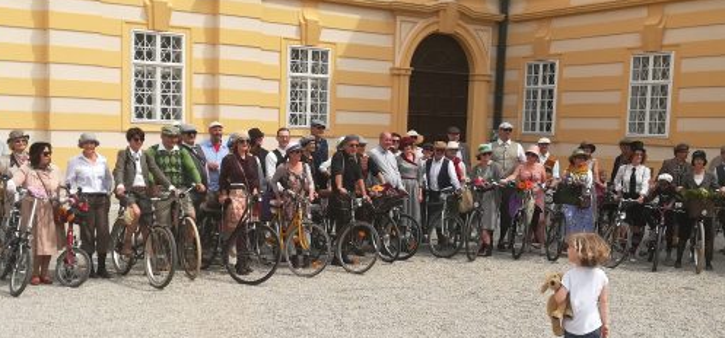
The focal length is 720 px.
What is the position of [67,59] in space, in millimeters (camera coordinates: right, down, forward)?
(-5456, -2038, 13491)

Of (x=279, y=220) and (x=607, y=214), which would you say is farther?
(x=607, y=214)

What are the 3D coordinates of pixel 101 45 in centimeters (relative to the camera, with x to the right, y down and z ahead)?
(-495, -233, 1380)

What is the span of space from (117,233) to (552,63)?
12482 millimetres

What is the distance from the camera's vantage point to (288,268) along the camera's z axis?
889 cm

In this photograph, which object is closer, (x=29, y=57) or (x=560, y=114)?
(x=29, y=57)

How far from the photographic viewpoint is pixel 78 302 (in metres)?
7.08

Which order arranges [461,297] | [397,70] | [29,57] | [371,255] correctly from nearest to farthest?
[461,297] < [371,255] < [29,57] < [397,70]

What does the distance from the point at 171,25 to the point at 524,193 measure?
812 cm

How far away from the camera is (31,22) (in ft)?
43.5

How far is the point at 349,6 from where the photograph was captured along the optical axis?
16.7 meters

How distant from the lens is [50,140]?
13.3 metres

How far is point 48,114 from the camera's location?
1343 cm

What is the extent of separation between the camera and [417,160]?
1050cm

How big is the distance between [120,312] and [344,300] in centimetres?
218

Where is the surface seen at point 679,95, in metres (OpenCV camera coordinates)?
(6.54, -1.52, 14.91)

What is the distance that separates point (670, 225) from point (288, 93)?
29.0 feet

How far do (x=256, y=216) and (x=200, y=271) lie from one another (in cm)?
95

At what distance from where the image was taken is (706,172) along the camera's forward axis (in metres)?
10.1

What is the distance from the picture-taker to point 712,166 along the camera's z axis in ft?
38.3

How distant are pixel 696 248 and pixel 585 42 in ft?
27.4

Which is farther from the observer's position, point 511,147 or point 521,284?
point 511,147

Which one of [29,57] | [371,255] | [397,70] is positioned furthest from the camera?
[397,70]
